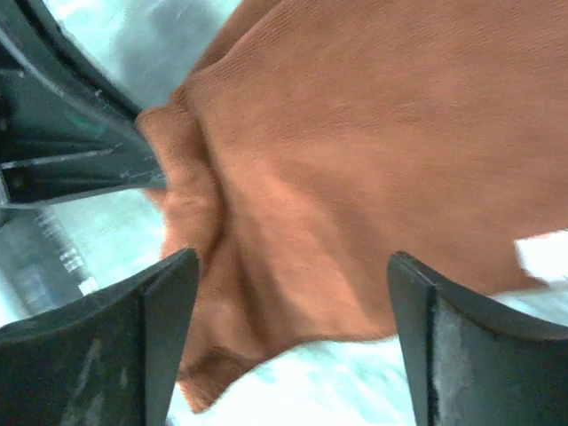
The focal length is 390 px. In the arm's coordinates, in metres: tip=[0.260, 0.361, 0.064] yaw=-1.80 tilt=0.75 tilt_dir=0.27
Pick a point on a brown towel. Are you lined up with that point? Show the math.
Brown towel: at (435, 129)
Where the gripper would land if it went straight down: (339, 226)
Error right in the picture ≈ 0.043 m
Error up in the picture ≈ 0.048 m
Picture right, in the arm's axes = (cos(yaw), sin(yaw)) = (cos(-1.80), sin(-1.80)) = (-0.227, -0.974)
Picture up, in the arm's axes = (-sin(yaw), cos(yaw)) = (0.974, -0.227)
Move = error right × picture right + error up × picture up = 0.043 × (-0.227, -0.974) + 0.048 × (0.974, -0.227) = (0.037, -0.053) m
Goal = tip + move = (0.260, 0.361) + (0.037, -0.053) = (0.297, 0.308) m
Length of the move = √(0.037² + (-0.053)²) = 0.065 m
Lined up (within 0.02 m)? 0.065 ≥ 0.02, so no
